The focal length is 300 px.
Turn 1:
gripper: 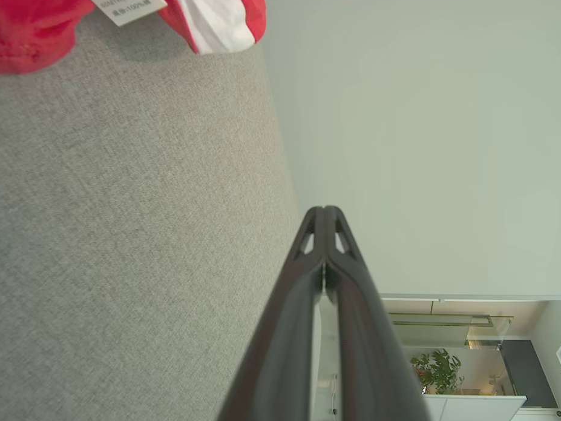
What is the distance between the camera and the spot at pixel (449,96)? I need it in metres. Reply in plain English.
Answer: Roughly 0.596 meters.
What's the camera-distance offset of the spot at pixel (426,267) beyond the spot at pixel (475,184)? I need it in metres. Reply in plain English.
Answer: Around 0.177 meters, I think.
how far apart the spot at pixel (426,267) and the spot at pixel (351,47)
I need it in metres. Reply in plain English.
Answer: Around 0.652 meters.
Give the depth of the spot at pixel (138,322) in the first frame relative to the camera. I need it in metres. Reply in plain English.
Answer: That's 0.173 meters.
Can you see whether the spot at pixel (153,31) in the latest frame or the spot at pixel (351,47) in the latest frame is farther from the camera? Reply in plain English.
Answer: The spot at pixel (351,47) in the latest frame is further.
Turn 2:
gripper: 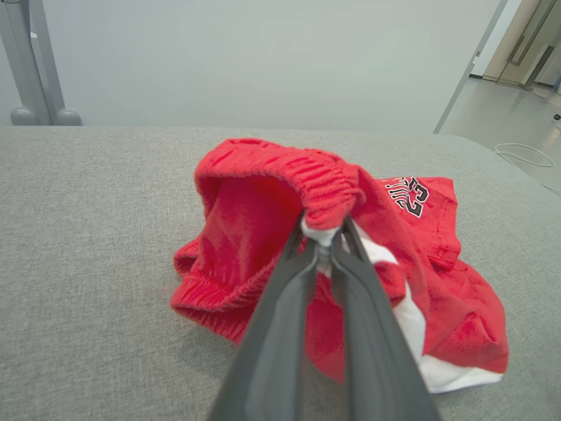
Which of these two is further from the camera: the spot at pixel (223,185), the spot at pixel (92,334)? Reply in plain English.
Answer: The spot at pixel (92,334) is the more distant one.
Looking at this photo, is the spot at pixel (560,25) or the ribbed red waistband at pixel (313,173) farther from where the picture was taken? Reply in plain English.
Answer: The spot at pixel (560,25) is further away.
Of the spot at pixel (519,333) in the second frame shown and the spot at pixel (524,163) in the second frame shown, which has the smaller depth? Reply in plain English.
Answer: The spot at pixel (519,333) in the second frame shown, I think.
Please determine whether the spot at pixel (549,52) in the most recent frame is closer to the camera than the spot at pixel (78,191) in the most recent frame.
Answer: no
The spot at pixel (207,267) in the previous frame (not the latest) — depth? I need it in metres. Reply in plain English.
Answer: 0.223 meters.
